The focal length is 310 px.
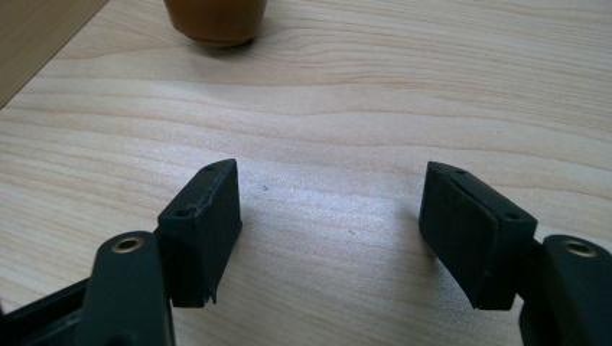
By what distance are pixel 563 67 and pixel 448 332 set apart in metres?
0.135

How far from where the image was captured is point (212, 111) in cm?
12.9

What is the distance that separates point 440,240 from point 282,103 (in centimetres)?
8.2

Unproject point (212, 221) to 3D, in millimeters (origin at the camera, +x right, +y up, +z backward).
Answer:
(-20, -11, -69)

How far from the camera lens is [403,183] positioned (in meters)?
0.114

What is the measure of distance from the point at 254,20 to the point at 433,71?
0.270 ft

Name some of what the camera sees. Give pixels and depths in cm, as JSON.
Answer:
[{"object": "small brown capsule", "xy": [214, 18], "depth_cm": 12.2}]

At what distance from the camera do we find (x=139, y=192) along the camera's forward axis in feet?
0.363

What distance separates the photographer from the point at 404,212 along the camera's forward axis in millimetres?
108

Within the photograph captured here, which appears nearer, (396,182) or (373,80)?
(396,182)

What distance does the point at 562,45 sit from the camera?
151 mm

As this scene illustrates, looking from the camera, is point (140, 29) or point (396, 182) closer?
point (396, 182)

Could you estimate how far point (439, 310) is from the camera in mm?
93

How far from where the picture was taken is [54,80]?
0.448 ft

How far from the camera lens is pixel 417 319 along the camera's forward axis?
0.092 metres

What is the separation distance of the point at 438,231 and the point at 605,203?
7.6 centimetres

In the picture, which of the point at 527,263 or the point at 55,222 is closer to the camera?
the point at 527,263

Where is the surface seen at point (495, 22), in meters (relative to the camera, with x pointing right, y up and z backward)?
(0.097, 0.077, -0.159)
